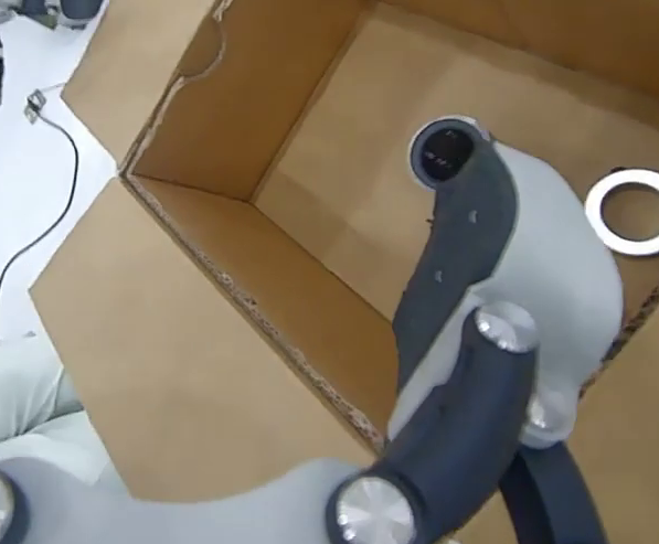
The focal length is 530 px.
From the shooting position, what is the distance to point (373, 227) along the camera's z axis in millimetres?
446

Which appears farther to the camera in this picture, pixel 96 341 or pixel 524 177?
pixel 96 341

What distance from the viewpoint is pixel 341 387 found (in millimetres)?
294

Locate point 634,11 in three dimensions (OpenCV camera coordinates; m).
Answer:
(0.135, -0.113, 0.241)

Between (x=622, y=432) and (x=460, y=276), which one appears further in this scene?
(x=622, y=432)

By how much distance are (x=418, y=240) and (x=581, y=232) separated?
0.340 meters

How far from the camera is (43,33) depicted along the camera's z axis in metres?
1.883

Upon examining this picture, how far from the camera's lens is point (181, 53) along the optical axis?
0.356 metres

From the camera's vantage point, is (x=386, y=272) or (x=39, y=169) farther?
(x=39, y=169)

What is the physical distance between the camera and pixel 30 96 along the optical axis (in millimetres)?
1854

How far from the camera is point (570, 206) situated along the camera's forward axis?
0.302ft

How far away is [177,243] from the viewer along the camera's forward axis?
0.343 m

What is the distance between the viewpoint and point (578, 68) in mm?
367

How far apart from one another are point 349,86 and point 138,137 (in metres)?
0.195

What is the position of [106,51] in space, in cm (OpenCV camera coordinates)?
(-19.1, -18.5, 40.2)

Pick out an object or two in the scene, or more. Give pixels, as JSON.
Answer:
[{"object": "flat white ring", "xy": [638, 212]}]

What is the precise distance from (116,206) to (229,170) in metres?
0.118

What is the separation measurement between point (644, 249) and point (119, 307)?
32.7 cm
